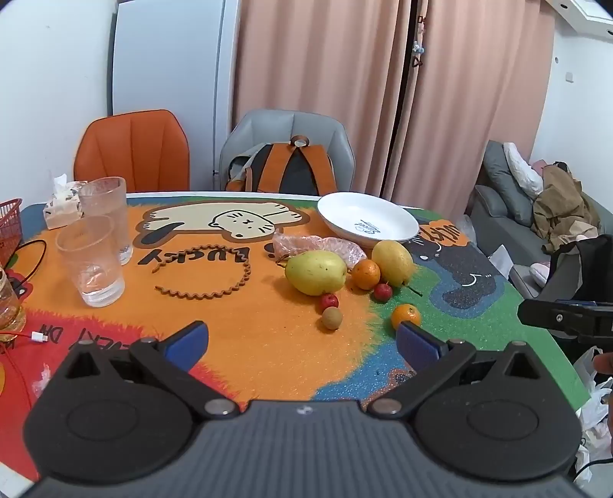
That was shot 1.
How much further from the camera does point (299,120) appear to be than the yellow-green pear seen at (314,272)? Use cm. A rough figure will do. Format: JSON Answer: {"result_cm": 63}
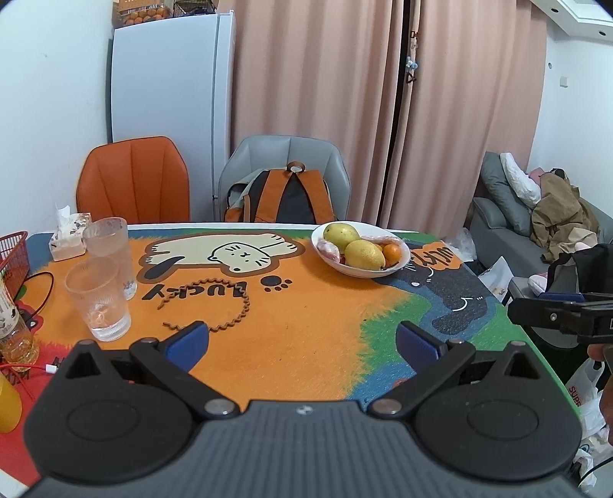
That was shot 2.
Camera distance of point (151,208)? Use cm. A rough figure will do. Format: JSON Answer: {"result_cm": 104}
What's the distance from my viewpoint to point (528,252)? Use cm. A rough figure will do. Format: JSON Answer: {"result_cm": 148}
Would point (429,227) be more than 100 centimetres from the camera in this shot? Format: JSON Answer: {"result": true}
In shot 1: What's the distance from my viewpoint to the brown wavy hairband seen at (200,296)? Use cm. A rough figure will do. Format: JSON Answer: {"result_cm": 35}
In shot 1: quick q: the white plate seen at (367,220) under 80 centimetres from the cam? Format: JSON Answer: {"result": true}
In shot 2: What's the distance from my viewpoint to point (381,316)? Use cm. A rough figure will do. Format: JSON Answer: {"result_cm": 44}
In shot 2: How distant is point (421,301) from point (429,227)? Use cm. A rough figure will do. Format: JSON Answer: {"result_cm": 175}
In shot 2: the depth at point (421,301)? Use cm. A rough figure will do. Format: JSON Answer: {"result_cm": 48}
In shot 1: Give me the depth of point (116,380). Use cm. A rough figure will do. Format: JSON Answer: {"result_cm": 6}
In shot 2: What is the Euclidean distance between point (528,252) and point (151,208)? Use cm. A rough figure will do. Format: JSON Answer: {"result_cm": 219}
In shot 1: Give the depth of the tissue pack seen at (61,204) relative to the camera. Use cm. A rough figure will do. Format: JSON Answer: {"result_cm": 42}
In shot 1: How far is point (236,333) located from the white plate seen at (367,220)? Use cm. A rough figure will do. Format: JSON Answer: {"result_cm": 38}
